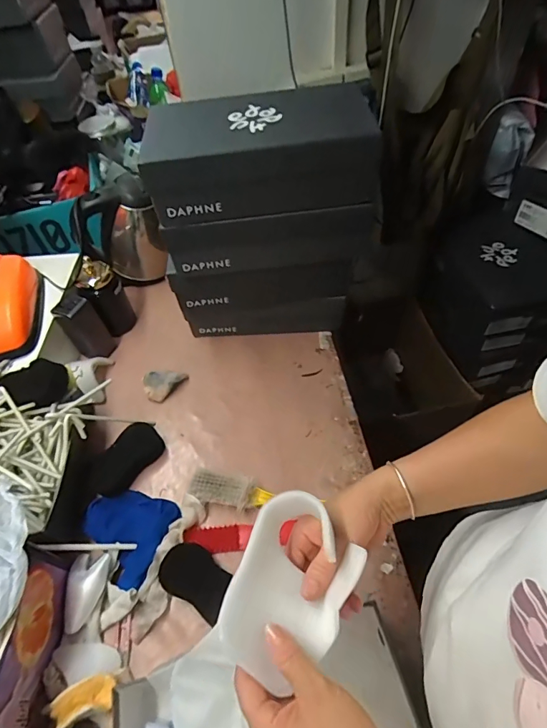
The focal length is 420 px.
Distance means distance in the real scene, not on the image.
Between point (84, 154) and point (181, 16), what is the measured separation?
0.470 meters

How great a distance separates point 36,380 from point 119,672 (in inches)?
16.04

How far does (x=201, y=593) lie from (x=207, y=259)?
0.460m

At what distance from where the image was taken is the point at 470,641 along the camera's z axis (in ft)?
1.018

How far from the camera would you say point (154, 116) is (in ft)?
1.855

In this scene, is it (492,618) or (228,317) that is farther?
(228,317)

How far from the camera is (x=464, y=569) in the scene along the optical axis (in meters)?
0.402

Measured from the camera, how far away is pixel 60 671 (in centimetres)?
50.5

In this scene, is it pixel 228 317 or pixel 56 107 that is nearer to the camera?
pixel 228 317

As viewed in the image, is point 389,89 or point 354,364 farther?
point 354,364

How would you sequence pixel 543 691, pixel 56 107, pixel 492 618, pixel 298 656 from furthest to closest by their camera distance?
1. pixel 56 107
2. pixel 298 656
3. pixel 492 618
4. pixel 543 691

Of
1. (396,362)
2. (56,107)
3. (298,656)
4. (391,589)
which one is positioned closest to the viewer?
(298,656)

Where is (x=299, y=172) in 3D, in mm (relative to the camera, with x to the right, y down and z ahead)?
(33, -241, 532)

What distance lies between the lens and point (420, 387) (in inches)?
53.15

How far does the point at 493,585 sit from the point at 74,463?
0.576m

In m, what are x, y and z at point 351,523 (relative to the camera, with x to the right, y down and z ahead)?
(0.072, 0.146, 0.386)

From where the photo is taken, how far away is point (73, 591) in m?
0.556

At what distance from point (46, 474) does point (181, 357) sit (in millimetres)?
312

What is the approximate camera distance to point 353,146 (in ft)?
1.693

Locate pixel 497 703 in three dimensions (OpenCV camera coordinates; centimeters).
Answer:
(14.8, 22.4, 27.9)

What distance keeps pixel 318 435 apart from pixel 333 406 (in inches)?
2.37

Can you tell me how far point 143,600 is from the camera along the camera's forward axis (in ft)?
1.833

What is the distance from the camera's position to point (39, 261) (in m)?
0.838
